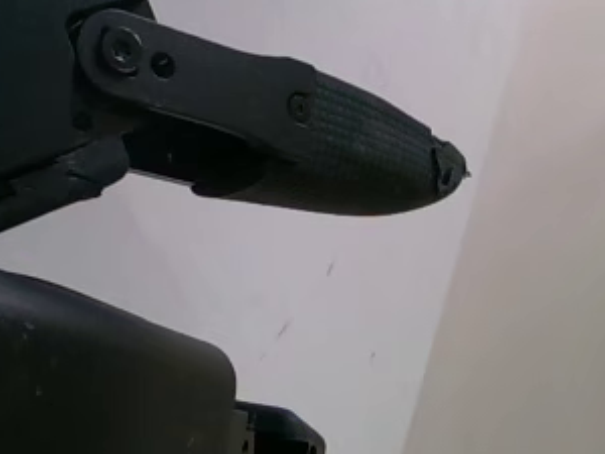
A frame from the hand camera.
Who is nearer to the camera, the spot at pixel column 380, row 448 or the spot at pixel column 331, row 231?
the spot at pixel column 331, row 231
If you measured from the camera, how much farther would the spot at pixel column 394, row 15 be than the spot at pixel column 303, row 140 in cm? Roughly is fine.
approximately 32 centimetres
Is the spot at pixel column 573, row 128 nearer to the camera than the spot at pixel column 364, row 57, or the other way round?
the spot at pixel column 364, row 57
